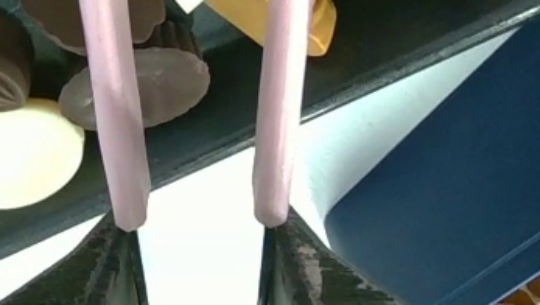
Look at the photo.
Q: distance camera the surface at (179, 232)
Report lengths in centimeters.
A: 23.8 cm.
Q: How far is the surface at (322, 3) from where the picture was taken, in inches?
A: 5.9 in.
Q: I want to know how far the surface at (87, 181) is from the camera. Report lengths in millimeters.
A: 176 mm.
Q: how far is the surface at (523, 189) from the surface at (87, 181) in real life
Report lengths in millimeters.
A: 115 mm.
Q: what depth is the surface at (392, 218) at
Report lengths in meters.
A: 0.222 m.
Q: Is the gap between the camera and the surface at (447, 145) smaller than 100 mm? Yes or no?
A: No.
